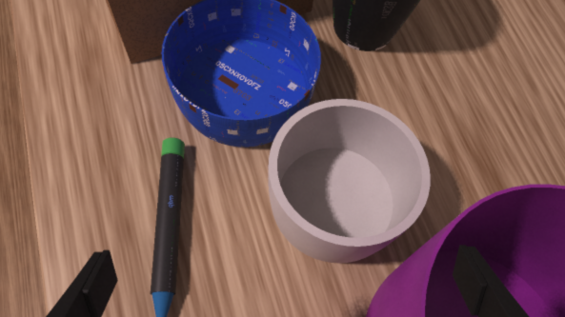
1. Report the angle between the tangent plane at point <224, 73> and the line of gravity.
approximately 90°
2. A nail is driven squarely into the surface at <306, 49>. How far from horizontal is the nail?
approximately 4°
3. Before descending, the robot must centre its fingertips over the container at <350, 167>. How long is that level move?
approximately 9.2 cm
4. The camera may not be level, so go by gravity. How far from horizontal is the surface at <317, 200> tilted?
approximately 0°
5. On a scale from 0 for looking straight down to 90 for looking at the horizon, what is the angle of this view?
approximately 28°
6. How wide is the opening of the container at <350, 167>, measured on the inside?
approximately 8.4 cm
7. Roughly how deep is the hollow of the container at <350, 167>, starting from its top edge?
approximately 4.7 cm
